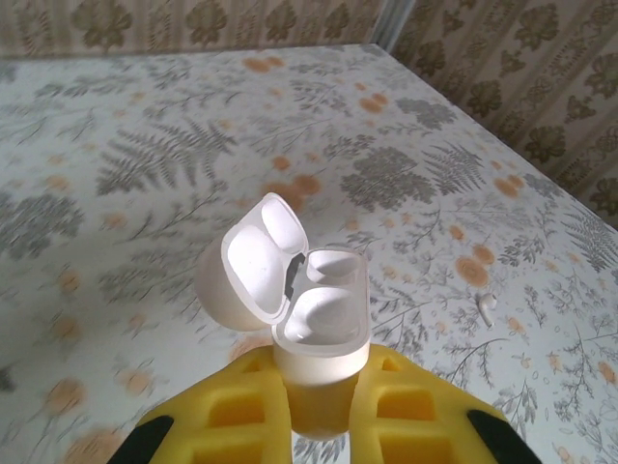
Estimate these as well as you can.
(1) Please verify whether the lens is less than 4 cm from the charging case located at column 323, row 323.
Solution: no
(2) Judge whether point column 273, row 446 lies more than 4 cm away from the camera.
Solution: yes
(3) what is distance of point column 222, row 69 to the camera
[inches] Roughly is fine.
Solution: It's about 20 in away.
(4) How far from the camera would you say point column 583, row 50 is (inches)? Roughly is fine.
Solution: Its depth is about 23 in.
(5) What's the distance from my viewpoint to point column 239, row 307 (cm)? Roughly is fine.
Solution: About 7 cm from the camera.
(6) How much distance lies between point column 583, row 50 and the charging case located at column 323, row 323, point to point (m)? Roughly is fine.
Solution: It comes to 0.74 m.
